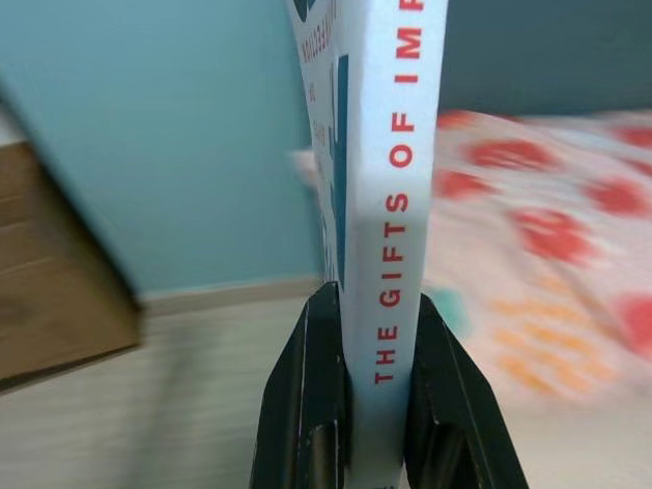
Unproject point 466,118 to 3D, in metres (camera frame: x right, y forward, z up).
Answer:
(0.172, 0.515, 0.153)

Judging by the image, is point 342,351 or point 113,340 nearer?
point 342,351

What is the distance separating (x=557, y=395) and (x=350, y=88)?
387mm

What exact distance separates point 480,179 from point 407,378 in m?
0.390

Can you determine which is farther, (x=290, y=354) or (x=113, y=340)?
(x=113, y=340)

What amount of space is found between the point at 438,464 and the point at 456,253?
329 mm

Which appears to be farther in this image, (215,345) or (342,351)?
(215,345)

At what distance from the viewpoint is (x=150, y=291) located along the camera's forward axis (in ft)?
2.906

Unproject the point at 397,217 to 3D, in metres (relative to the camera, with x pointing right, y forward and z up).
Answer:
(0.010, 0.061, 0.004)

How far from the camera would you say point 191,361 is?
88.1 centimetres

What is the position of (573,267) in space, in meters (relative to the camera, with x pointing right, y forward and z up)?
(0.211, 0.360, -0.020)

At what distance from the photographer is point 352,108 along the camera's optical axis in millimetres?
60

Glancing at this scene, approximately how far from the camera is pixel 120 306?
845 mm

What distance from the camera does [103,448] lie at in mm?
796

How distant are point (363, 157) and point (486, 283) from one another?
0.333 metres

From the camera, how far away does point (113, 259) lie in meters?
0.818

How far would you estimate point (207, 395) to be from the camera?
0.838m

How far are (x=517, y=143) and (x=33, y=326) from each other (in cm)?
83.1

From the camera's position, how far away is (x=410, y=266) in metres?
0.063

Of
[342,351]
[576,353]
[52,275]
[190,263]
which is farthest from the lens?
[190,263]

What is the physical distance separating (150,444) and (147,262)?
0.343m

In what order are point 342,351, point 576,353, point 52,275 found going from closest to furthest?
point 342,351 < point 576,353 < point 52,275

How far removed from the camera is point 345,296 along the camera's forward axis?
6.8cm
